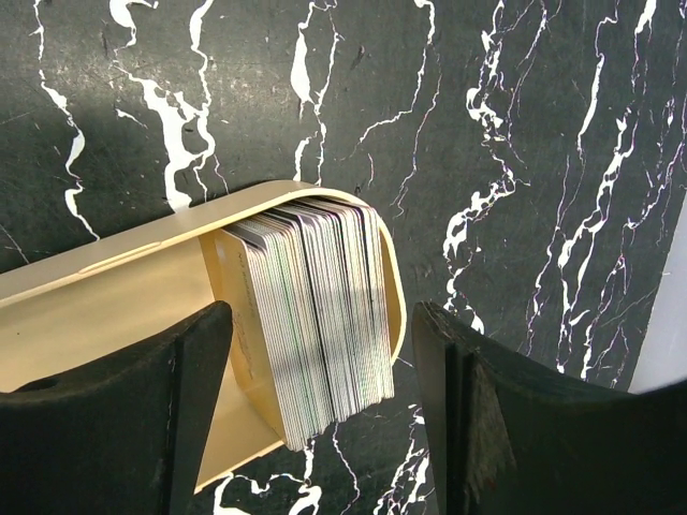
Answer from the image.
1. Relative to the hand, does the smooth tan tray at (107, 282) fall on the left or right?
Easy: left.
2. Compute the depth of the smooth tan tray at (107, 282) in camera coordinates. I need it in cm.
Its depth is about 16.9 centimetres.
